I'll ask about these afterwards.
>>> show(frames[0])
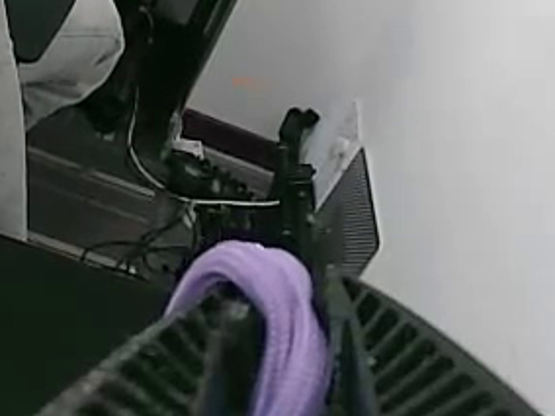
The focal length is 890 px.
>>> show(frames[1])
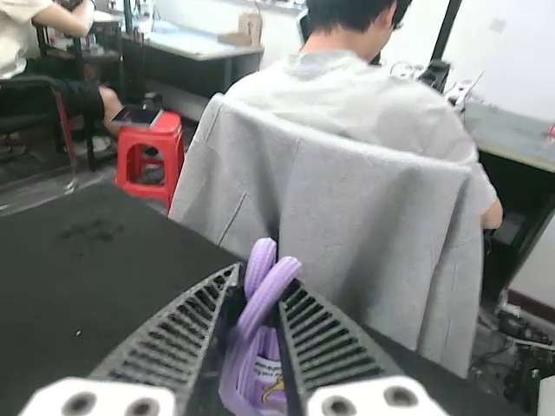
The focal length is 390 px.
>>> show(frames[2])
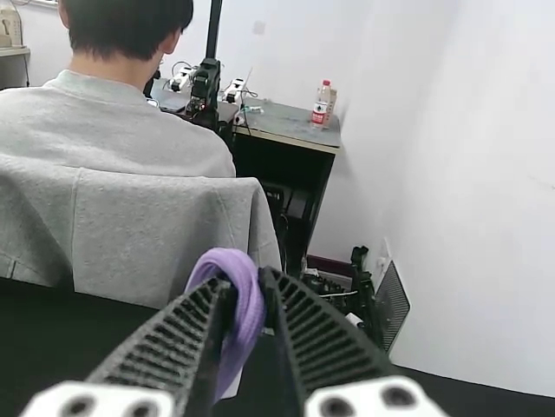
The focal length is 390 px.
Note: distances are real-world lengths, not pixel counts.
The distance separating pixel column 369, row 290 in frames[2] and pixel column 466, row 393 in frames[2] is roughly 155 cm.
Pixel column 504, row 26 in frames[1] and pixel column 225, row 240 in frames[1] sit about 181 cm from each other.
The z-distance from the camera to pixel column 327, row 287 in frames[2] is 212 cm.
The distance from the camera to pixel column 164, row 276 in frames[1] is 60 cm.
